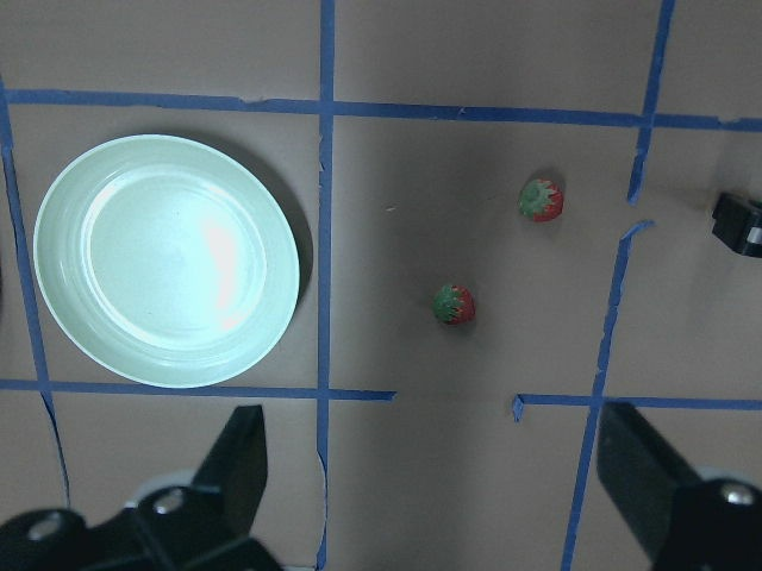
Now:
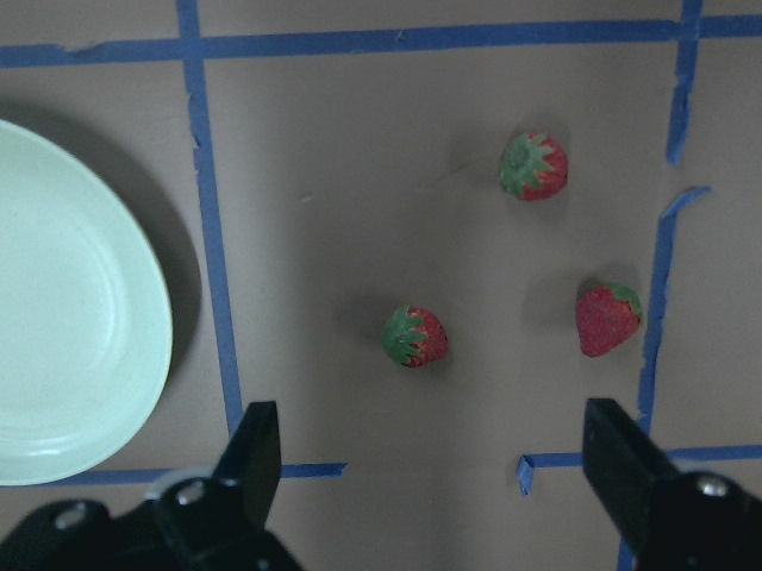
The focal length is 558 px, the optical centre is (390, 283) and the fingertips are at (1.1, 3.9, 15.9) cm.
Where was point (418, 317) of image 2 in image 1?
[458, 291]
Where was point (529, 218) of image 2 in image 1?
[536, 233]
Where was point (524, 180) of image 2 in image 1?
[535, 209]
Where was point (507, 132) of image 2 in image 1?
[526, 177]
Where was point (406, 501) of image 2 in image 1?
[434, 423]
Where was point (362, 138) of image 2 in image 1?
[431, 173]
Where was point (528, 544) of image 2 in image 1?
[515, 459]
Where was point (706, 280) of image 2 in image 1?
[648, 282]
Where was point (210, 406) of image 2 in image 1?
[307, 345]
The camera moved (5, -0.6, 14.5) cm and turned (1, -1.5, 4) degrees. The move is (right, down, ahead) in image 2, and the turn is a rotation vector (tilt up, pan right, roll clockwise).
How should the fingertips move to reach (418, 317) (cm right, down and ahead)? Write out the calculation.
Match in image 1: (458, 291)
Lens distortion: small
Corrected for the turn = (458, 291) rotated by (-1, 1.5, -4) degrees = (474, 295)
Disparity in x = 474 - 418 = 56 px
Pixels from centre = 474 - 390 = 84 px
Depth = (focal length * move right - pixels from centre * move ahead) / disparity = (558 * 5 - 84 * 14.5) / 56 = (2790 - 1218) / 56 = 1572 / 56 = 28.1 cm
Right of the camera = (x - centre x) * depth / focal length = (418 - 390) * 28.1 / 558 = 1.4 cm
Down from the camera = (y - centre y) * depth / focal length = (317 - 283) * 28.1 / 558 = 1.7 cm
Offset = (right, down, depth) - fingertips = (1.4, 1.7, 28.1) - (1.1, 3.9, 15.9) = (0.3, -2.2, 12.2) cm
Between the fingers? no
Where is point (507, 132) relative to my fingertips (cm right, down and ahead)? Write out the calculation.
Match in image 1: (526, 177)
Lens distortion: small
Corrected for the turn = (526, 177) rotated by (-1, 1.5, -4) degrees = (534, 177)
Disparity in y = 177 - 132 = 45 px
Pixels from centre = 177 - 283 = -106 px
Depth = (focal length * move down - pixels from centre * move ahead) / disparity = (558 * (-0.6) - (-106) * 14.5) / 45 = (-334.8 - (-1537)) / 45 = 1202.2 / 45 = 26.7 cm
Right of the camera = (x - centre x) * depth / focal length = (507 - 390) * 26.7 / 558 = 5.6 cm
Down from the camera = (y - centre y) * depth / focal length = (132 - 283) * 26.7 / 558 = -7.2 cm
Offset = (right, down, depth) - fingertips = (5.6, -7.2, 26.7) - (1.1, 3.9, 15.9) = (4.5, -11.1, 10.8) cm
Between the fingers? no
